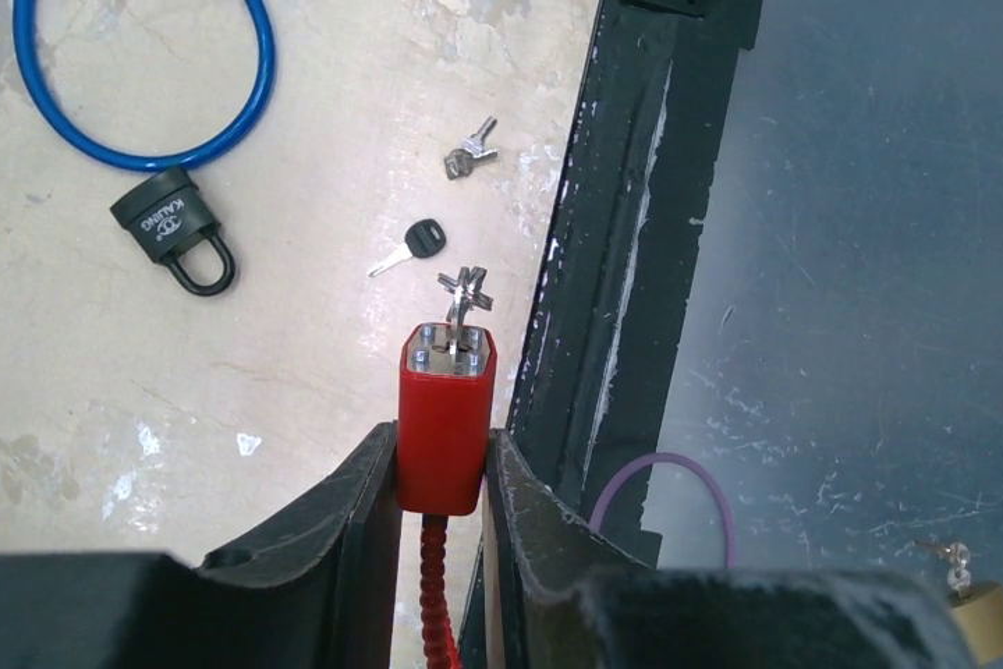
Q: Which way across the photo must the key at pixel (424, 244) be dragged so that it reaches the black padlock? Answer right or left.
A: left
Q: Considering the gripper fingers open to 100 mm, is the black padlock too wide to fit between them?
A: Nope
